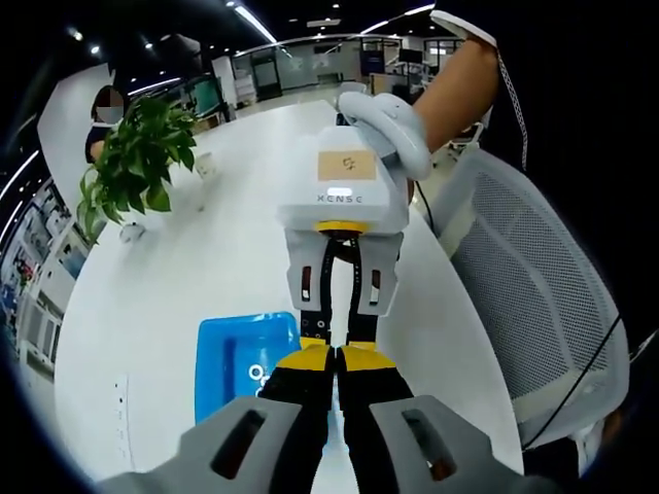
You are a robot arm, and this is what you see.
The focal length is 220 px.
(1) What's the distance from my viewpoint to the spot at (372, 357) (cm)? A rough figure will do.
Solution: 9 cm
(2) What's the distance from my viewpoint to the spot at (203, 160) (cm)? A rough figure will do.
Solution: 53 cm
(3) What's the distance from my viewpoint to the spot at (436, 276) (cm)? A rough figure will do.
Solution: 29 cm
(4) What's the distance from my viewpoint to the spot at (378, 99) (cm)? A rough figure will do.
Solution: 9 cm
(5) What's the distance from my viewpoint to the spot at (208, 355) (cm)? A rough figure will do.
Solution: 20 cm
